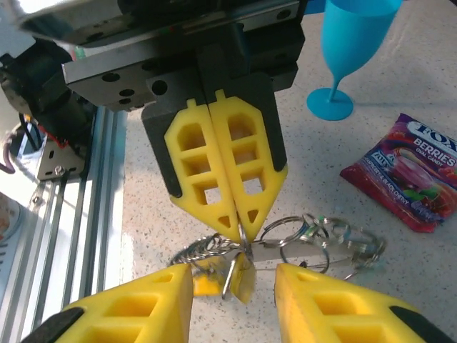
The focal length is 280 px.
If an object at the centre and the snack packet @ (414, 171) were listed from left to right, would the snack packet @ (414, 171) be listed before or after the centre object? After.
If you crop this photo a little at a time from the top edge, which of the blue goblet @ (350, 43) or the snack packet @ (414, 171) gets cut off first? The blue goblet.
